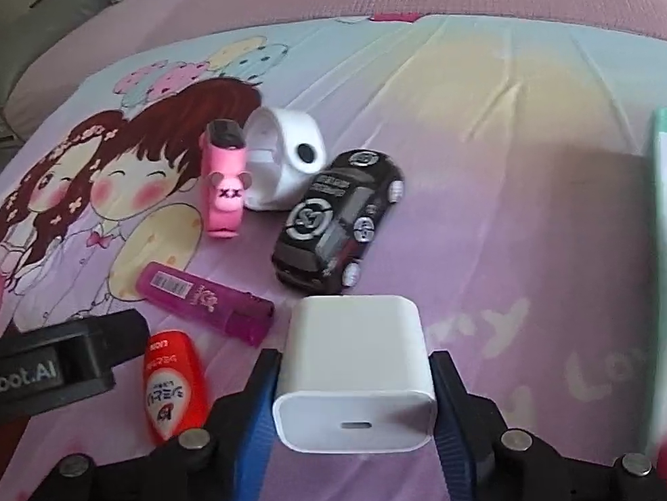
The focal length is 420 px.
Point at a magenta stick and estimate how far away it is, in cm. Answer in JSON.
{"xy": [207, 303], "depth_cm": 17.3}
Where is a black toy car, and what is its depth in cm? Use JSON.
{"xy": [339, 218], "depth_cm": 16.1}
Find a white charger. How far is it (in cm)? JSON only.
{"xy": [356, 374], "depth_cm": 10.1}
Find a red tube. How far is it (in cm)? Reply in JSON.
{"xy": [173, 384], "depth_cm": 14.2}
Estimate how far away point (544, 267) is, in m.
0.15
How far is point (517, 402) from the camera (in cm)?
12.4
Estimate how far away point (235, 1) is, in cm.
48.8
